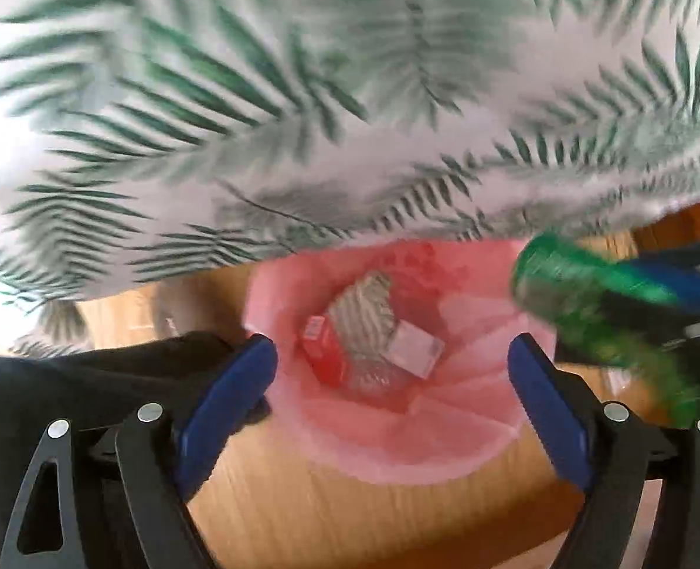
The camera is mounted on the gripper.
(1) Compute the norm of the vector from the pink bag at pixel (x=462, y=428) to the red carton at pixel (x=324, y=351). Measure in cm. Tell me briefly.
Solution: Best guess: 21.3 centimeters.
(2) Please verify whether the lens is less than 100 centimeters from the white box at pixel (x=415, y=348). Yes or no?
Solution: Yes.
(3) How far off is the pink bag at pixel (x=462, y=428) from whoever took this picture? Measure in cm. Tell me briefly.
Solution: Looks like 36.0 centimeters.
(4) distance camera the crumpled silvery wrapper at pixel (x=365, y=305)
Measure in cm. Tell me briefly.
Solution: About 52.7 centimeters.
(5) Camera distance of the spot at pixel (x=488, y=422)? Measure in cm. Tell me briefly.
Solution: I'd estimate 34.1 centimeters.
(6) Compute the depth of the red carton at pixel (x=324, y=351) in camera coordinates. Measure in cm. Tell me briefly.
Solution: Estimated at 49.0 centimeters.
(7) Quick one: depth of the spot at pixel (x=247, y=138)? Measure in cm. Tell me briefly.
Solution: Depth: 12.7 centimeters.
